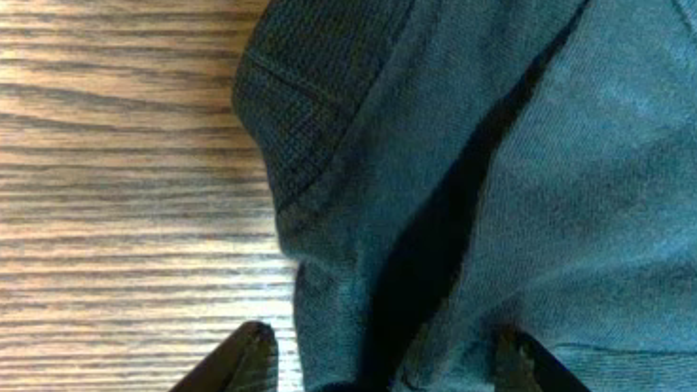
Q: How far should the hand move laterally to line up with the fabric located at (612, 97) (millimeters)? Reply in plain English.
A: The lateral offset of the fabric from the gripper fingertips is 37 millimeters right.
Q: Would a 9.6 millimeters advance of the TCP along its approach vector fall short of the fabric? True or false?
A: True
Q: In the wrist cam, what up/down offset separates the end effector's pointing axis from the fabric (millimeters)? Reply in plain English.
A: In the gripper's frame, the fabric's up/down displacement from the approach line is 34 millimeters up.
